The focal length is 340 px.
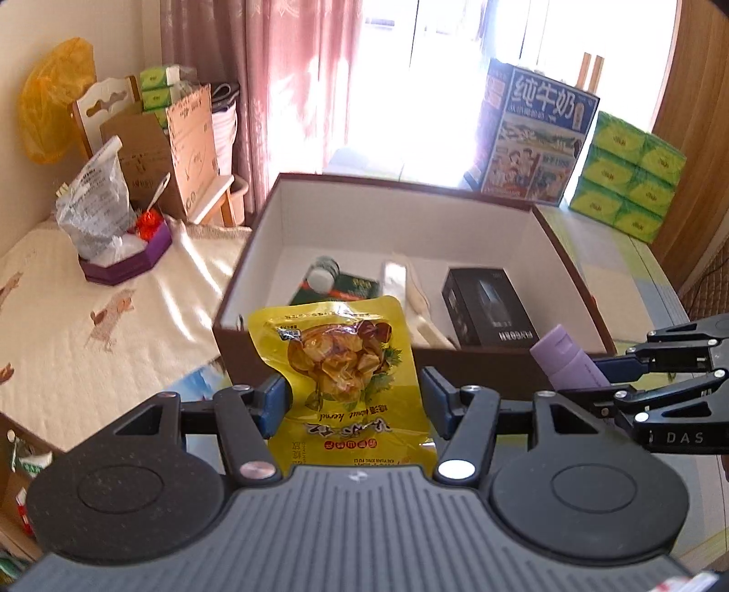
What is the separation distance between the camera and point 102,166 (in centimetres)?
69.7

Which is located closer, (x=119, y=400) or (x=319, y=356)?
(x=319, y=356)

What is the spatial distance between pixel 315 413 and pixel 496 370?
0.563 feet

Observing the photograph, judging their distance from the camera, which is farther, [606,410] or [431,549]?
[606,410]

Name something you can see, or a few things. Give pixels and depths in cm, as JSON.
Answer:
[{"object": "yellow chestnut snack pouch", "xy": [346, 364], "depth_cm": 13.2}, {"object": "black mouse box", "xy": [490, 308], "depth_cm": 35.7}, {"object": "brown box", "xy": [479, 369], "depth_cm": 24.1}]

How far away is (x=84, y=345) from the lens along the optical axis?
0.598 m

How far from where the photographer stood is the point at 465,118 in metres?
1.526

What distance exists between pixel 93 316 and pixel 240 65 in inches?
48.21

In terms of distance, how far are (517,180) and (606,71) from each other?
63.0 cm

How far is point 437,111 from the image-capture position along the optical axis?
5.013ft

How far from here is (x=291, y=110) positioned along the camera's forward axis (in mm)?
1438

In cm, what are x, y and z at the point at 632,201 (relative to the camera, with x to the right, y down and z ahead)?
(63.3, -19.8, 57.2)

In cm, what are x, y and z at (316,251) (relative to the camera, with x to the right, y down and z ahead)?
(-5.7, -5.0, 46.1)

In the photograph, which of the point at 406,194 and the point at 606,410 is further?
the point at 406,194

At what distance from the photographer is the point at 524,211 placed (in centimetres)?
40.9

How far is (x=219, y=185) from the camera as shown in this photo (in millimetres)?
1237

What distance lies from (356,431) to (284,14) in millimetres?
1604

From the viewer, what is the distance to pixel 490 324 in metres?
0.341
